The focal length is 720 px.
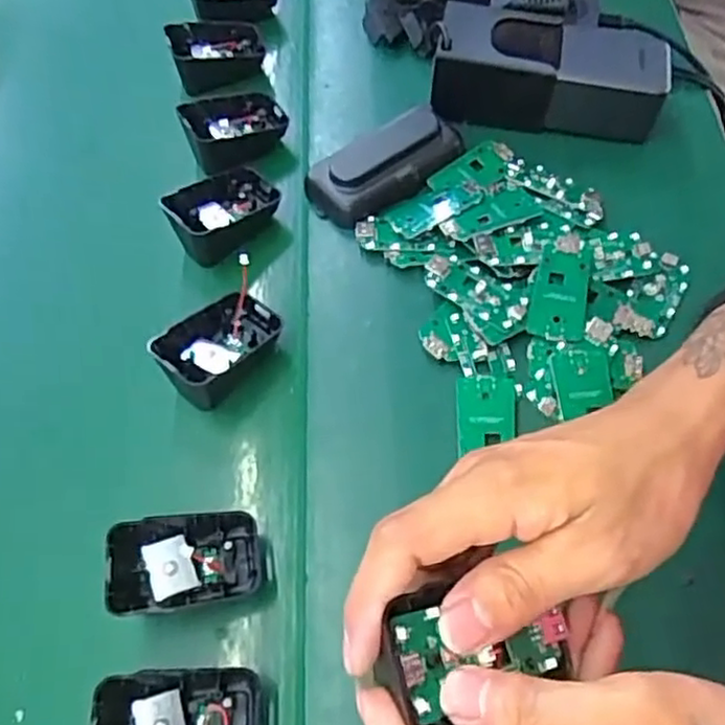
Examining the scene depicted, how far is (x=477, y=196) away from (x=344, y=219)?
3.43 inches

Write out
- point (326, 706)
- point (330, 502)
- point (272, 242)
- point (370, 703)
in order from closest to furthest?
point (370, 703), point (326, 706), point (330, 502), point (272, 242)

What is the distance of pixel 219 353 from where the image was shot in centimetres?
41.9

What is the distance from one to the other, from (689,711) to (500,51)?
400mm

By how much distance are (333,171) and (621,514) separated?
298mm

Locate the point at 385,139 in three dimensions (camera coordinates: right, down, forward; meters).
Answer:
(0.016, -0.149, 0.473)

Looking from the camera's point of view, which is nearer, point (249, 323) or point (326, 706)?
point (326, 706)

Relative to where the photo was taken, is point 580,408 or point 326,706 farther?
point 580,408

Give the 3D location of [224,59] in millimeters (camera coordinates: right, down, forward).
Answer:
(-100, -224, 529)

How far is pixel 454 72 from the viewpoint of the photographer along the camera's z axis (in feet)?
1.523

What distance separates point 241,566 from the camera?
373 millimetres

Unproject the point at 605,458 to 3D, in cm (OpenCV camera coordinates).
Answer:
(8.4, 3.3, 24.5)

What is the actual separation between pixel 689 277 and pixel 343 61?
303mm

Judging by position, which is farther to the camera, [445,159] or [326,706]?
[445,159]

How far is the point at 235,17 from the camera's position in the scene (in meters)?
0.554

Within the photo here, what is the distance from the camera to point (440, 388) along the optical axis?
1.342 ft

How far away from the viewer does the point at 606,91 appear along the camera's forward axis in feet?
1.506

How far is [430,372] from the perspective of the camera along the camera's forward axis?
0.416m

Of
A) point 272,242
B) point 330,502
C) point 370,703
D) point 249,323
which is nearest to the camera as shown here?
point 370,703

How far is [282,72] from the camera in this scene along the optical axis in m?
0.554

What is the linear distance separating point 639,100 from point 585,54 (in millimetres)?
47

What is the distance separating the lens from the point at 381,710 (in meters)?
0.228

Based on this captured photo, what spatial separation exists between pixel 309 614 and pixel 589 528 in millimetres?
172
